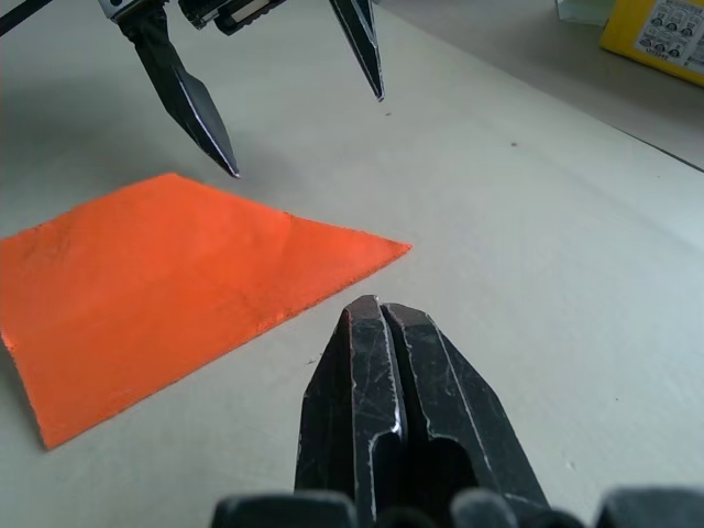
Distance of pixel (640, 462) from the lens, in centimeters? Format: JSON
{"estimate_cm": 13.3}
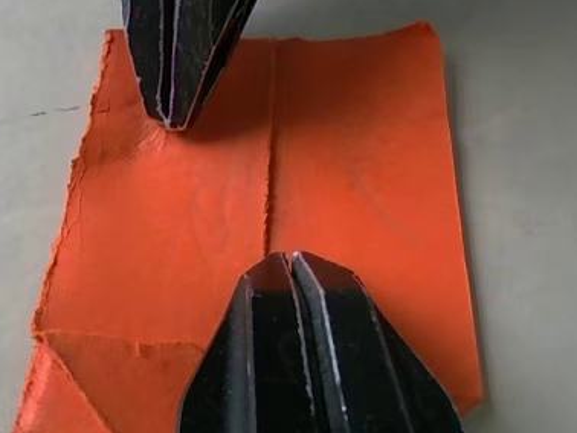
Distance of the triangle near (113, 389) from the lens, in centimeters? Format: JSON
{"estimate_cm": 9.4}
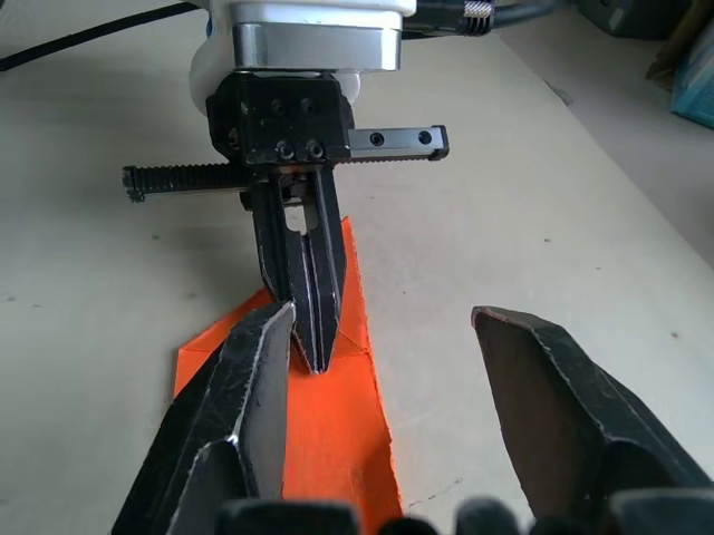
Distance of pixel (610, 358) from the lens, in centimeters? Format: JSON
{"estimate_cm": 19.6}
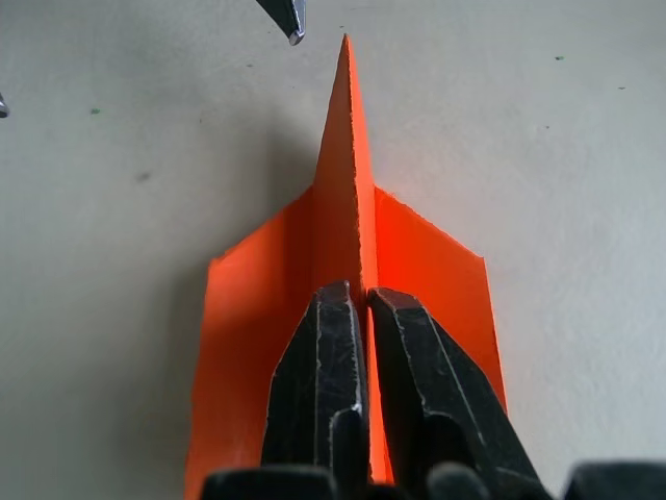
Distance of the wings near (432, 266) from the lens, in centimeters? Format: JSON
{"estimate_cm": 14.1}
